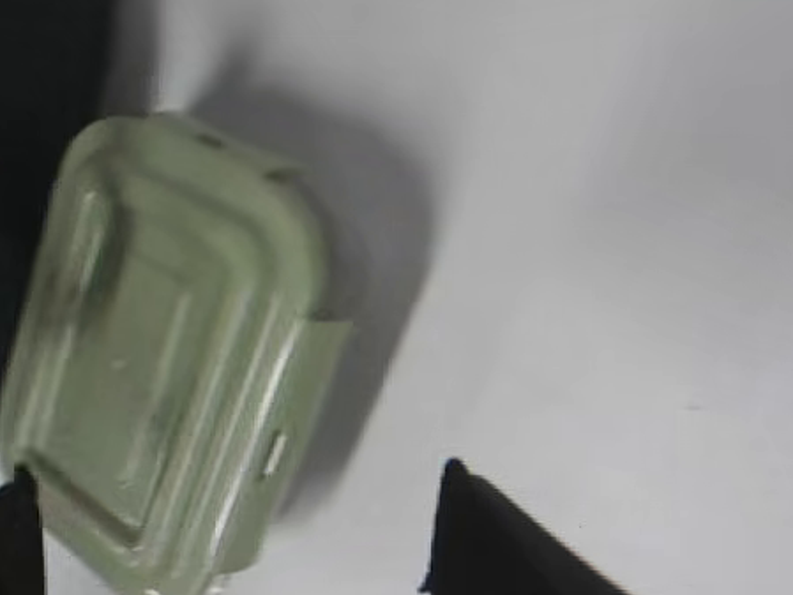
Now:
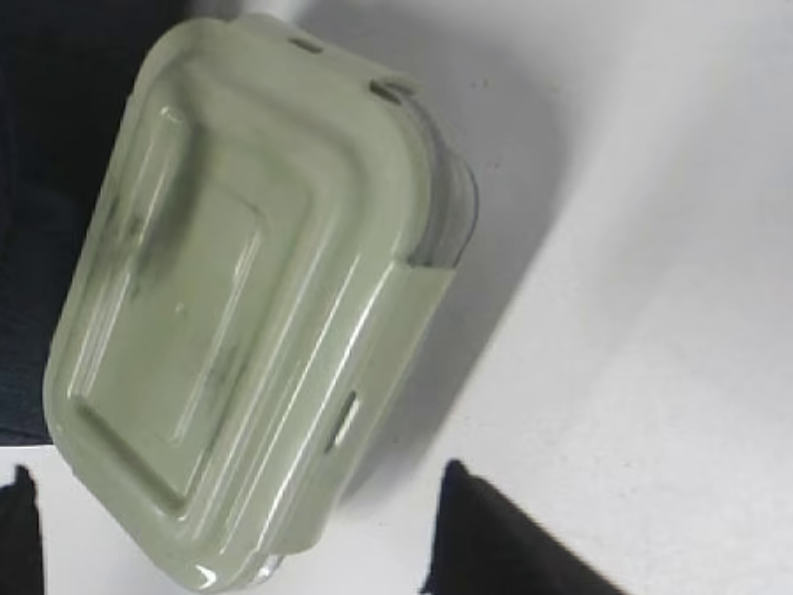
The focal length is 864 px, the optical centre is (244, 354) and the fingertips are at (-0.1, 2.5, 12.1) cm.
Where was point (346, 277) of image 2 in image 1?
[263, 333]
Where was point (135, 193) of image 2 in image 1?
[69, 265]
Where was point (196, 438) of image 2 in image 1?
[145, 477]
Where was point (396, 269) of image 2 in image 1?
[304, 325]
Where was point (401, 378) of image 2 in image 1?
[316, 416]
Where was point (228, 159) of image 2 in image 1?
[149, 236]
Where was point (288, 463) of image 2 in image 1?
[228, 494]
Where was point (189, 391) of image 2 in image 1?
[135, 436]
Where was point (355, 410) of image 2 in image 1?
[281, 445]
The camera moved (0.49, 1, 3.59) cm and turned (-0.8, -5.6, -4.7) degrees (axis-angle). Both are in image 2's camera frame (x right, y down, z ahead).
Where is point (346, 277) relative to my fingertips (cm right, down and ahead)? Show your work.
Match in image 1: (263, 333)
Lens distortion: small
With the camera's turn undone = (263, 333) rotated by (0.8, 5.6, 4.7) degrees = (350, 326)
Shift in y = 326 - 277 = 49 px
Pixels from centre = 326 - 354 = -28 px
Depth = (focal length · move down - pixels from centre · move ahead) / shift = (864 · 1 - (-28) · 3.59) / 49 = (864 - (-100.52)) / 49 = 964.52 / 49 = 19.7 cm
Right of the camera = (x - centre x) · depth / focal length = (346 - 244) · 19.7 / 864 = 2.3 cm
Down from the camera = (y - centre y) · depth / focal length = (277 - 354) · 19.7 / 864 = -1.8 cm
Offset = (right, down, depth) - fingertips = (2.3, -1.8, 19.7) - (-0.1, 2.5, 12.1) = (2.4, -4.3, 7.6) cm
If I closed now, would that point be between the fingertips? no
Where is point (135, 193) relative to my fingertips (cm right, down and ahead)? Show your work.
Match in image 1: (69, 265)
Lens distortion: small
With the camera's turn undone = (69, 265) rotated by (0.8, 5.6, 4.7) degrees = (163, 244)
Shift in y = 244 - 193 = 51 px
Pixels from centre = 244 - 354 = -110 px
Depth = (focal length · move down - pixels from centre · move ahead) / shift = (864 · 1 - (-110) · 3.59) / 51 = (864 - (-394.9)) / 51 = 1258.9 / 51 = 24.7 cm
Right of the camera = (x - centre x) · depth / focal length = (135 - 244) · 24.7 / 864 = -3.1 cm
Down from the camera = (y - centre y) · depth / focal length = (193 - 354) · 24.7 / 864 = -4.6 cm
Offset = (right, down, depth) - fingertips = (-3.1, -4.6, 24.7) - (-0.1, 2.5, 12.1) = (-3.0, -7.1, 12.6) cm
If I closed now, would that point be between the fingertips? no
